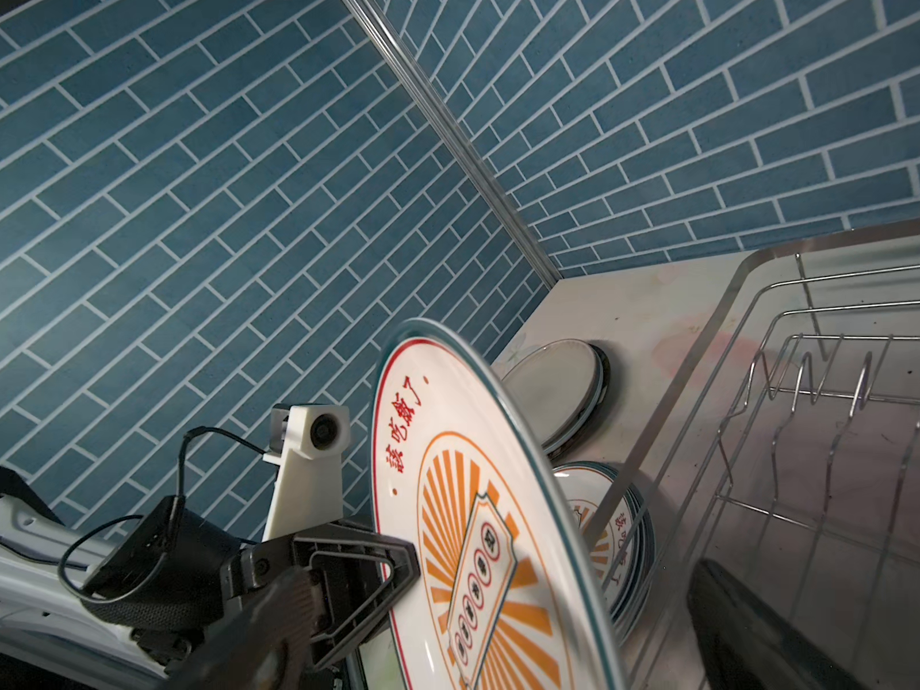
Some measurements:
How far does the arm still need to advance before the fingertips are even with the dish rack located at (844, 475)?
161mm
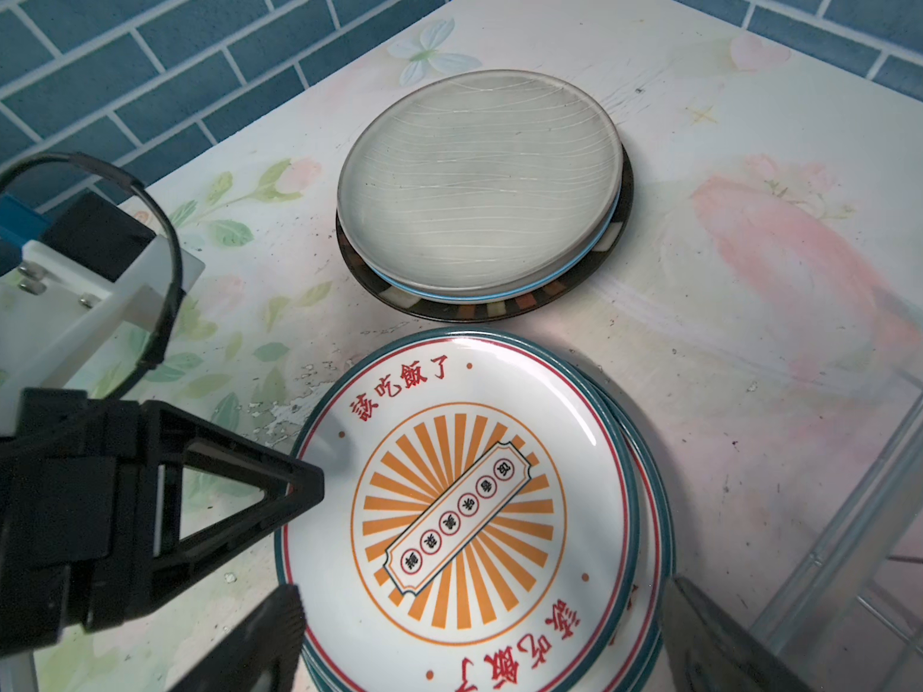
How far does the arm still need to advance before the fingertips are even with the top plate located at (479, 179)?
271mm
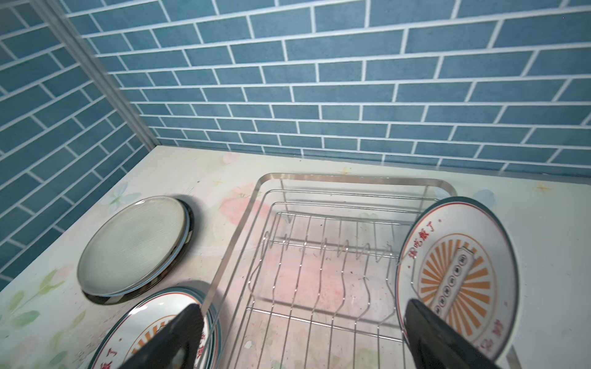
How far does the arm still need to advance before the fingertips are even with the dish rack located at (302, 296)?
174mm
